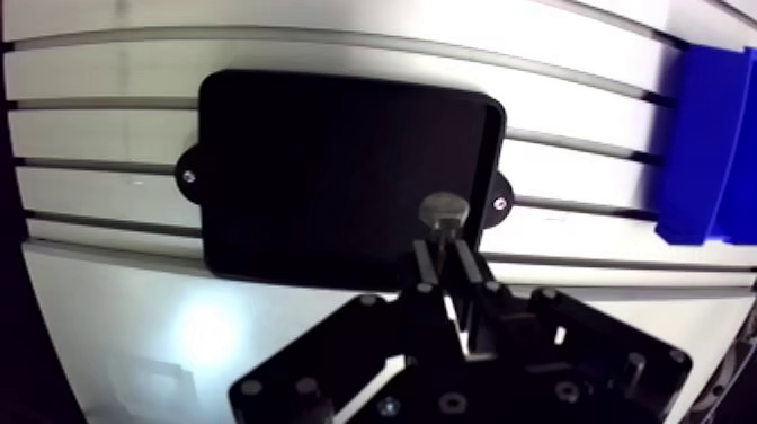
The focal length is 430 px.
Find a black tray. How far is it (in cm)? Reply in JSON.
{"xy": [314, 169], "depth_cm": 28.5}
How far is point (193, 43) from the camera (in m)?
0.26
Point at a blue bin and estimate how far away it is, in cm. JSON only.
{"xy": [704, 147], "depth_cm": 24.6}
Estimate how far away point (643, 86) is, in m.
0.27
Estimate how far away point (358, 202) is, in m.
0.30
